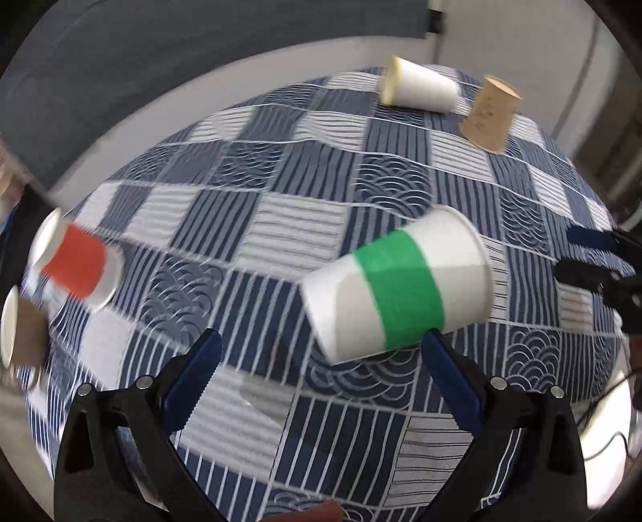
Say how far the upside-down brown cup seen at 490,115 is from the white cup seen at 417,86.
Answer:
92 millimeters
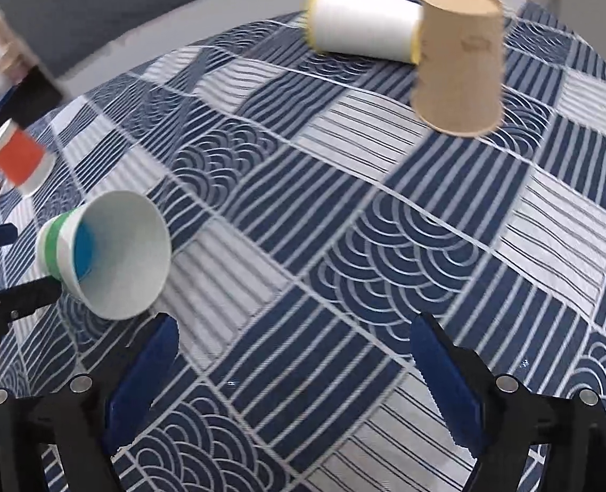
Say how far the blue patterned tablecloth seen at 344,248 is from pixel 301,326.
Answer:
48 millimeters
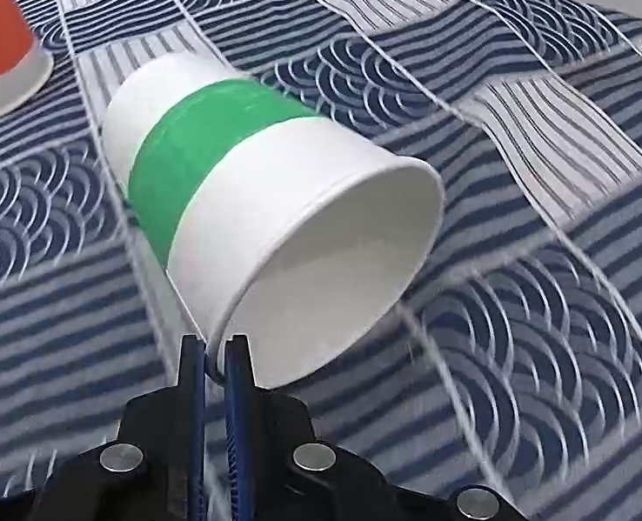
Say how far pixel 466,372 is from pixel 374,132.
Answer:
110 millimeters
